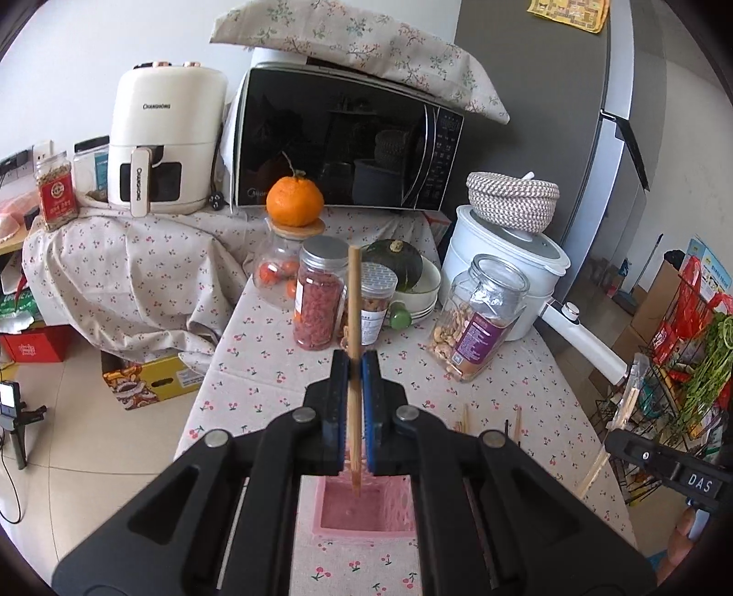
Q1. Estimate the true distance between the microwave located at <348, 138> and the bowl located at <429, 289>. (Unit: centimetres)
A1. ~29.6 cm.

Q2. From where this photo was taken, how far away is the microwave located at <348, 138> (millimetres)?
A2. ~449 mm.

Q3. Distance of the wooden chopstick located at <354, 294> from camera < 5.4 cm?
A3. No.

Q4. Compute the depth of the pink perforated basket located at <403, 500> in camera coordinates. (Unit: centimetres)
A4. ~17.3 cm.

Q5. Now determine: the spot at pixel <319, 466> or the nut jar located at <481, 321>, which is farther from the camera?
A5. The nut jar located at <481, 321>.

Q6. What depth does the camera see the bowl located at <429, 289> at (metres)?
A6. ~0.444 m.

